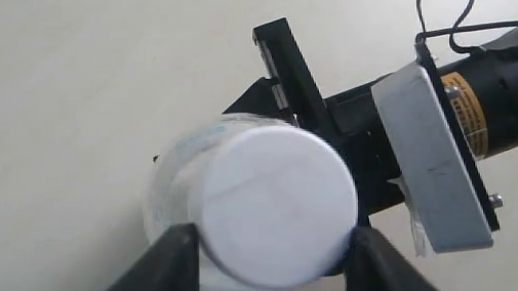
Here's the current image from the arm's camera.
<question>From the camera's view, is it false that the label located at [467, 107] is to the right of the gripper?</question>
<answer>no</answer>
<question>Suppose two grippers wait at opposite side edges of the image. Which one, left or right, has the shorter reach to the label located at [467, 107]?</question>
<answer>right</answer>
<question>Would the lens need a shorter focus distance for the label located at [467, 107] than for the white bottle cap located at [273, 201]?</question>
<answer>no</answer>
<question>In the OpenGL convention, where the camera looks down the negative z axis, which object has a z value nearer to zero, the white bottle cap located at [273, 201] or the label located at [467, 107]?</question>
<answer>the white bottle cap</answer>
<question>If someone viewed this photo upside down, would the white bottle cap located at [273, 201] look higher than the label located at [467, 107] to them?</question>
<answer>yes</answer>
